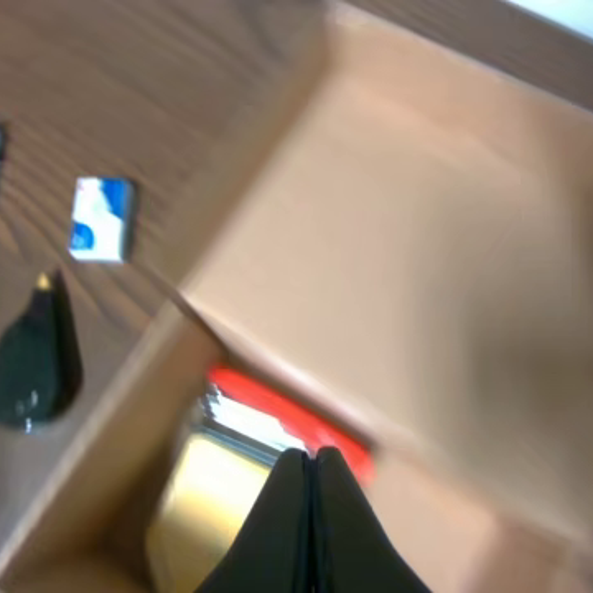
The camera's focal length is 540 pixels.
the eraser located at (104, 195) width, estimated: 36 mm.
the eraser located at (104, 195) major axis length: 56 mm.
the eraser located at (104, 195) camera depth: 344 mm.
